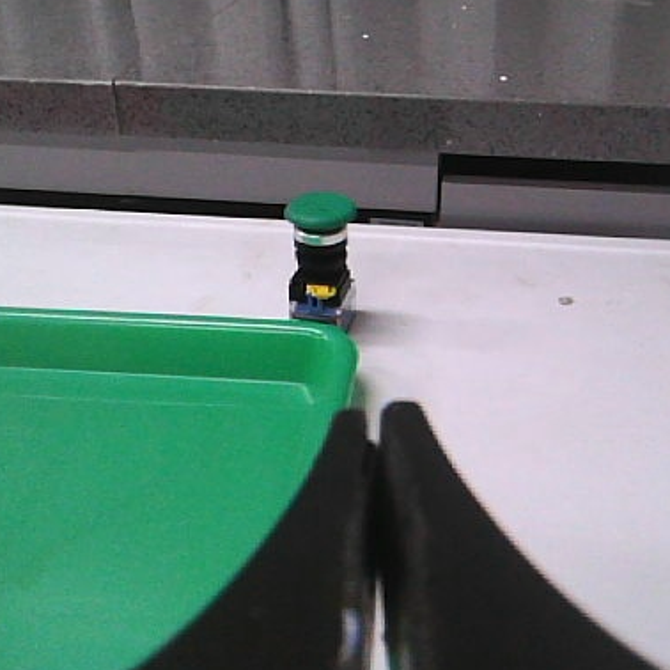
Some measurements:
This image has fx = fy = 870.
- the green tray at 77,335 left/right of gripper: left
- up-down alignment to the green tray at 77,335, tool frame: down: 13.5 cm
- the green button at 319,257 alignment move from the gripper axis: left: 2.9 cm, then down: 10.0 cm
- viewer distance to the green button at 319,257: 45.6 cm
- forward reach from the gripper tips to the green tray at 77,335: 30.6 cm
